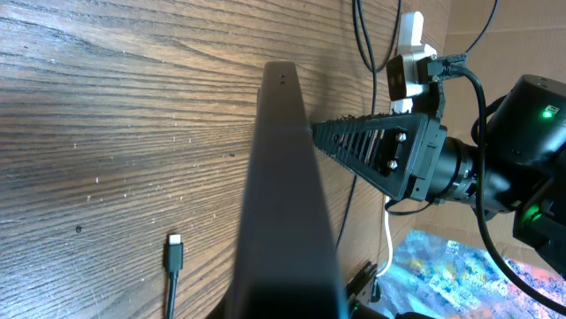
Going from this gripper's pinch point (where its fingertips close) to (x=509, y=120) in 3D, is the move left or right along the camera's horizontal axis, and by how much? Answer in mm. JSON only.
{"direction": "right", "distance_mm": 186}

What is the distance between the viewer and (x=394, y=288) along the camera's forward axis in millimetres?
1020

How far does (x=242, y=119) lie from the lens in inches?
9.74

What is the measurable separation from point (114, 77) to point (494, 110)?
312 mm

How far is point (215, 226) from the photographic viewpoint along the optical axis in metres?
0.24

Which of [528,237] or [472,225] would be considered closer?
[528,237]

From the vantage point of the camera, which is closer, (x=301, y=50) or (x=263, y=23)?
(x=263, y=23)

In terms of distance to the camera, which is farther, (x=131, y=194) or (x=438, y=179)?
(x=438, y=179)

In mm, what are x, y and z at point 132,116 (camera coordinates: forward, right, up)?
(174, -92, 27)

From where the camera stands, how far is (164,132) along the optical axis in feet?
0.63

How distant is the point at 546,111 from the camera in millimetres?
214

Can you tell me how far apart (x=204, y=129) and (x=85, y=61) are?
8.7cm

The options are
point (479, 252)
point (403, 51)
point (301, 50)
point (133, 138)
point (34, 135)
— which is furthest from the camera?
point (479, 252)

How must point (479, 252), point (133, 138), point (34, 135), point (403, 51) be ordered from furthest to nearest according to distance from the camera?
point (479, 252), point (403, 51), point (133, 138), point (34, 135)

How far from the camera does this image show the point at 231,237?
0.26 meters

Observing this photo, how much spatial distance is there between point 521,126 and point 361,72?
0.23 m

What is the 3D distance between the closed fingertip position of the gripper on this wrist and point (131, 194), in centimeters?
13.0

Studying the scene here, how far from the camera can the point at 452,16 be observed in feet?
2.64

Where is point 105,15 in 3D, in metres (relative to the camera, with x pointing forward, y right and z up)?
(0.153, -0.096, 0.078)

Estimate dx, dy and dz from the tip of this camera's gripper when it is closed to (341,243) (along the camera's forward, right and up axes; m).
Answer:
(0.380, 0.097, -0.103)

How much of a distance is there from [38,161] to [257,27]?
0.18 metres

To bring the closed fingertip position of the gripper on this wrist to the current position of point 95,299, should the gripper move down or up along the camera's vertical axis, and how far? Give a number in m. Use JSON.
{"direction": "down", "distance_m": 0.053}

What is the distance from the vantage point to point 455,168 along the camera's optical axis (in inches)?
10.01

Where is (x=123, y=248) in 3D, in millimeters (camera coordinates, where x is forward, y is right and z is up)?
(184, -104, -57)

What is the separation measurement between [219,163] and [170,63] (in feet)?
0.28

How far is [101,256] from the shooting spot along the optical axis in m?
0.17

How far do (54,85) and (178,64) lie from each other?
71 mm
